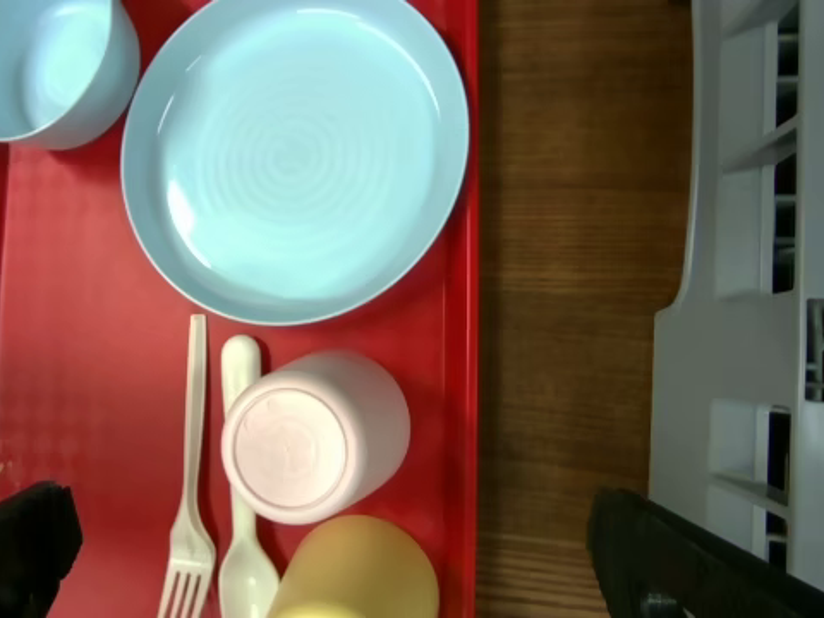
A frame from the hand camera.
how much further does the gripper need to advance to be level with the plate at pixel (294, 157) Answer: Approx. 23.7 cm.
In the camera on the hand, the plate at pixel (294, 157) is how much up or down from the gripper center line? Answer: Up by 2.0 cm.
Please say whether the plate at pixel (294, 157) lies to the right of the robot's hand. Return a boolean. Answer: False
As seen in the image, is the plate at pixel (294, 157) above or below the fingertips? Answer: Above.
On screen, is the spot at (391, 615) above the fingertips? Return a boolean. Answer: False.
